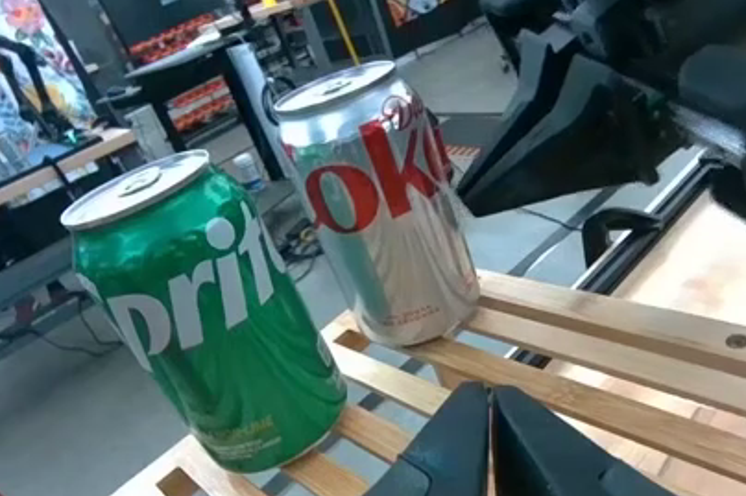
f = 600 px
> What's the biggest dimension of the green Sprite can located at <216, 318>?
4.9 in
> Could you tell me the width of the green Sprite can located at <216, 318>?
2.4 in
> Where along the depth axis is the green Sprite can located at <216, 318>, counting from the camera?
8.1 in
